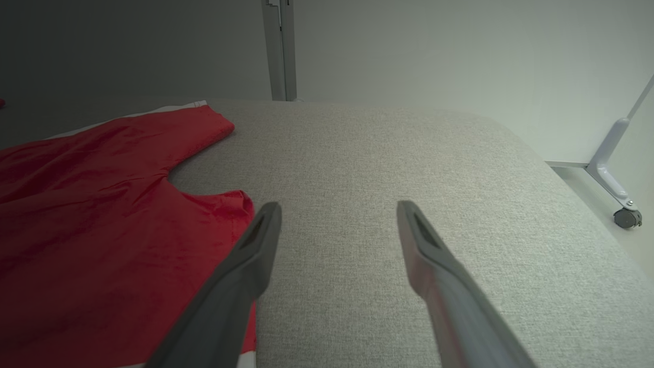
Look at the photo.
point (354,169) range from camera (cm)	31.6
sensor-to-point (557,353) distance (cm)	17.8
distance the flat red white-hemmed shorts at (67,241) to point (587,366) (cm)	37.9
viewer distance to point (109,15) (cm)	69.0
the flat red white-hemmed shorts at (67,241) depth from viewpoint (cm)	23.0
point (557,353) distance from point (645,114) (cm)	94.2
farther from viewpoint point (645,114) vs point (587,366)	point (645,114)
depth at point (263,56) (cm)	72.8
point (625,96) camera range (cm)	71.8
